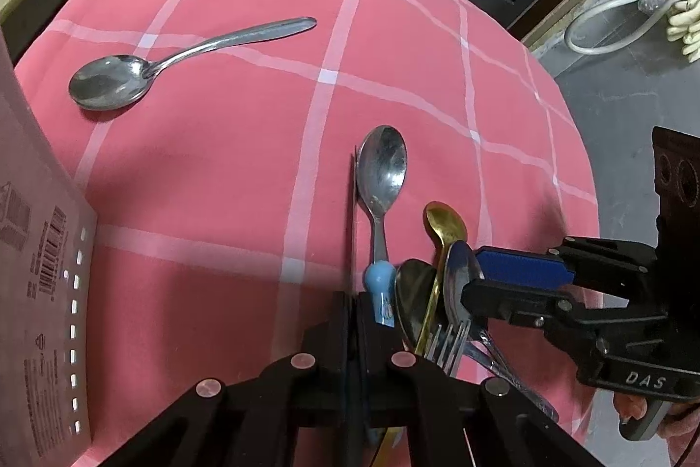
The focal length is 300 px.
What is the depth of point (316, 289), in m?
0.119
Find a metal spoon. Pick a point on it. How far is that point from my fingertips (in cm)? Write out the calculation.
Where the fingertips would meet: pixel (350, 304), depth ≈ 13.1 cm
Metal spoon: pixel (383, 151), depth ≈ 13.6 cm
Forward = object depth - fingertip depth = 13.6 - 13.1 = 0.5 cm
Right of the fingertips ≈ 1.5 cm
Down from the fingertips ≈ -6.9 cm
Total distance = sqrt(forward^2 + right^2 + down^2) = sqrt(0.5^2 + 1.5^2 + (-6.9)^2) = 7.1 cm
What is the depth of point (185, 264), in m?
0.103
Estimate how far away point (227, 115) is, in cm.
12.4
